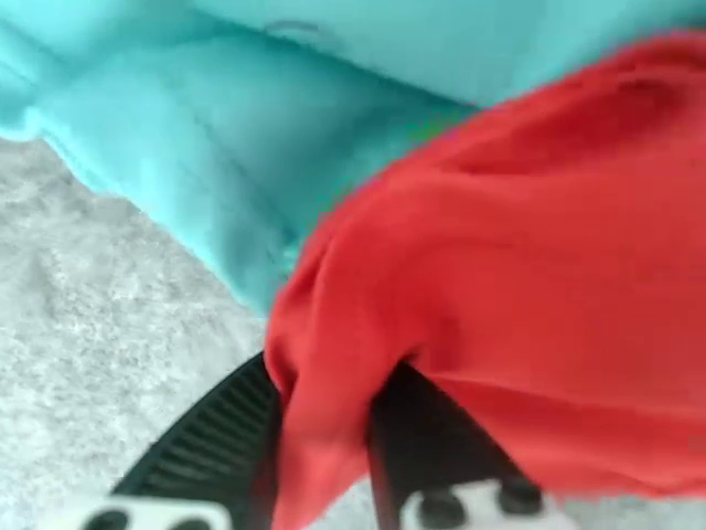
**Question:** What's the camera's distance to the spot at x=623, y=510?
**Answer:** It's about 17.8 centimetres away.

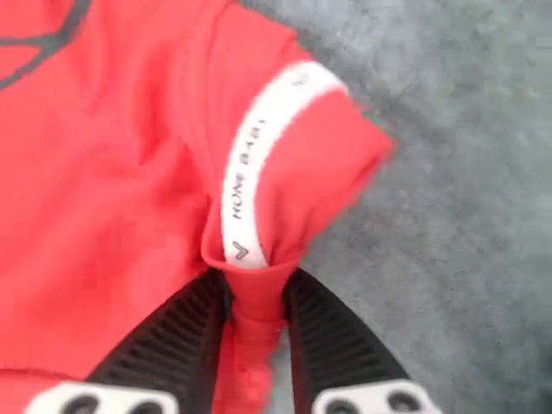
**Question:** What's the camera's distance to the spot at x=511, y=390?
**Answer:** It's about 14.8 centimetres away.

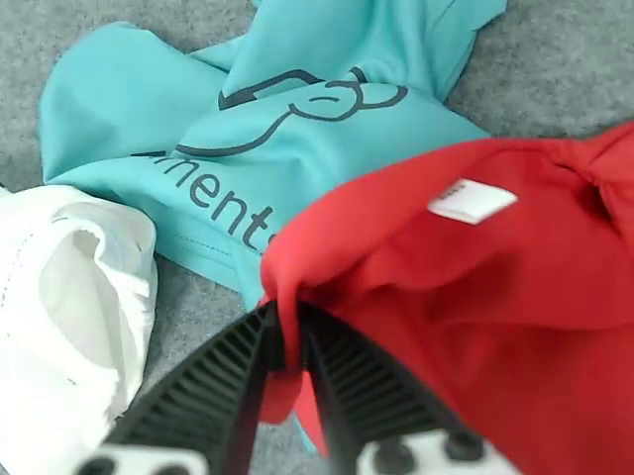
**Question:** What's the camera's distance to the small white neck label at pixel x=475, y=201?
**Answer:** It's about 14.8 centimetres away.

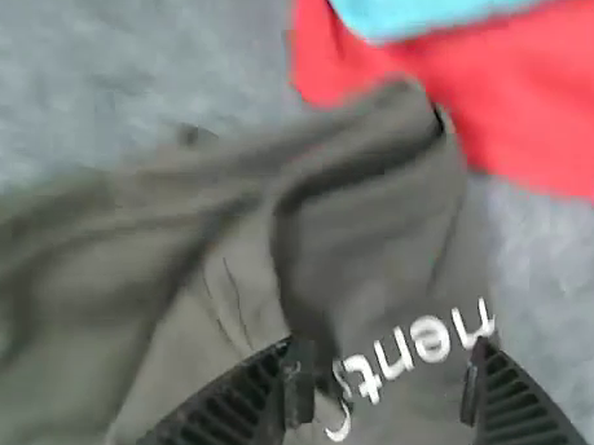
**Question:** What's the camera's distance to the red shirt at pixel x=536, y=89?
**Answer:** It's about 17.3 centimetres away.

